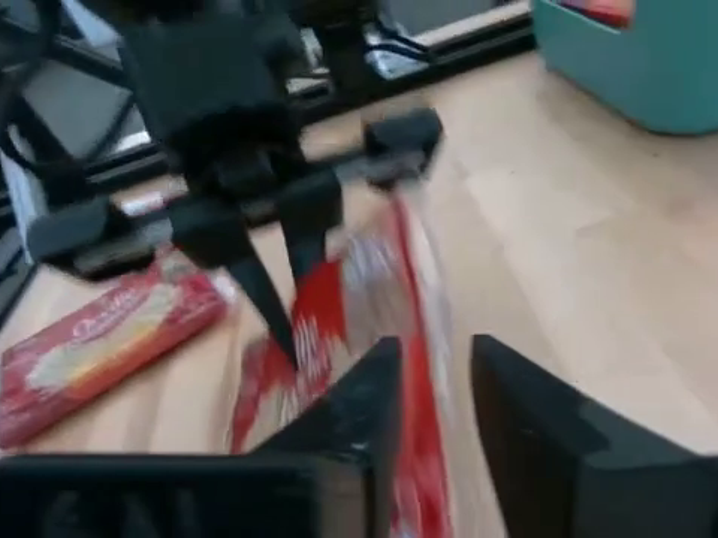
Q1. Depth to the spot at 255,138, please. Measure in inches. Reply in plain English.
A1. Estimated at 7.9 inches.

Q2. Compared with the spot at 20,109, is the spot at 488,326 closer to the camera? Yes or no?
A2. yes

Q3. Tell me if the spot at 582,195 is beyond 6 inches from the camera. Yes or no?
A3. yes

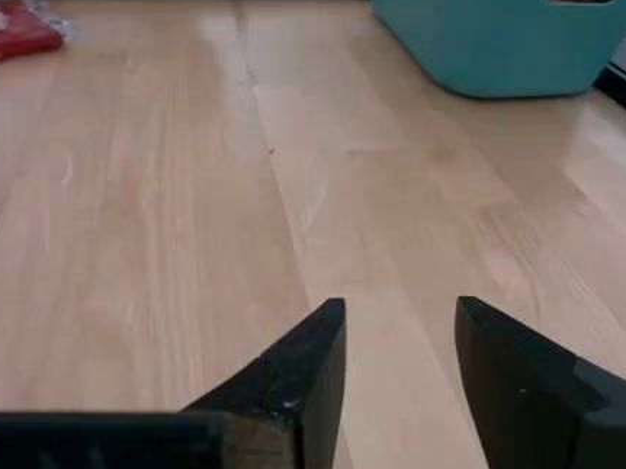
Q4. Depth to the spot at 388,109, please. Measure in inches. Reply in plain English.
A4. Estimated at 13.6 inches.

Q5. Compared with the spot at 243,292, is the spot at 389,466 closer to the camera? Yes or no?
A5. yes

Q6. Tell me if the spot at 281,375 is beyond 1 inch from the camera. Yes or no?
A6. yes

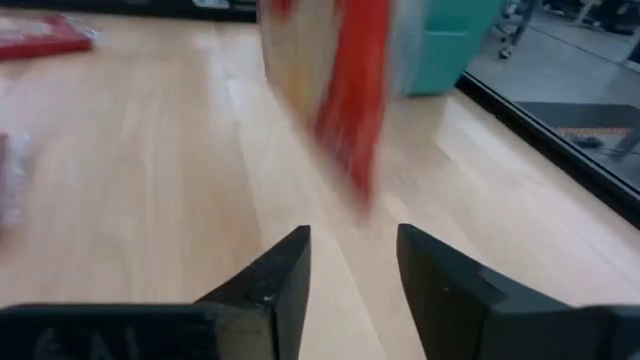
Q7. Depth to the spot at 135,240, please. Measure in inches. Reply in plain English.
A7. Estimated at 7.4 inches.

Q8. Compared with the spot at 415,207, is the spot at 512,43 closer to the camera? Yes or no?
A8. no

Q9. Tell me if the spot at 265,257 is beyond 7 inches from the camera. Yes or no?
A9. no

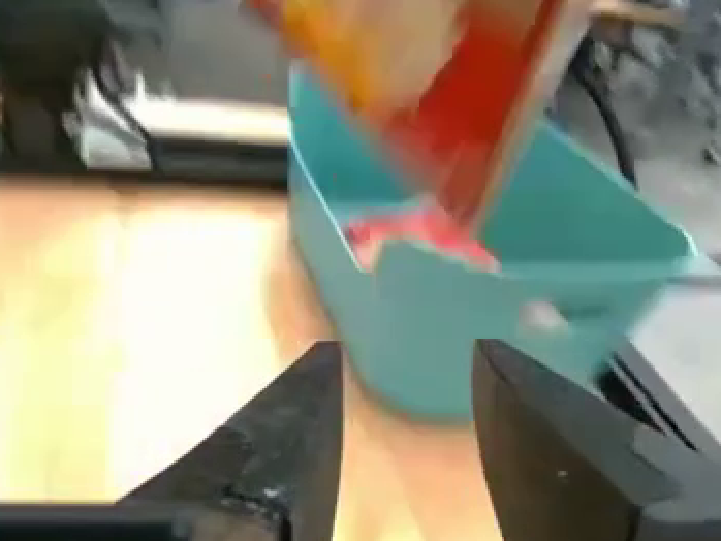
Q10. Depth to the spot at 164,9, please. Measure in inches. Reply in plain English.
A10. Estimated at 108.9 inches.

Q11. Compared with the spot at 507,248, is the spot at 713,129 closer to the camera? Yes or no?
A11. no

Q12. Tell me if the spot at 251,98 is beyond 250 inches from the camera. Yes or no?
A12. no

